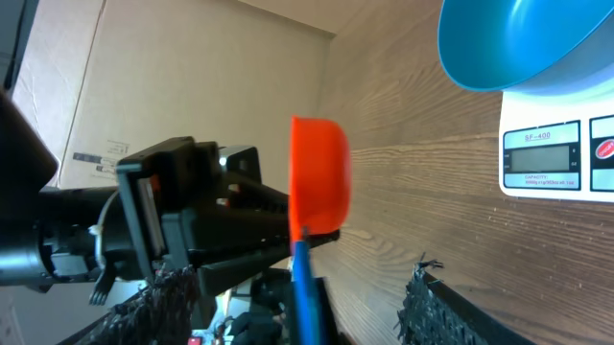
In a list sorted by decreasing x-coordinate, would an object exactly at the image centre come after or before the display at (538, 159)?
after
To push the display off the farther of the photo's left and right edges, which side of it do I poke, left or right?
right
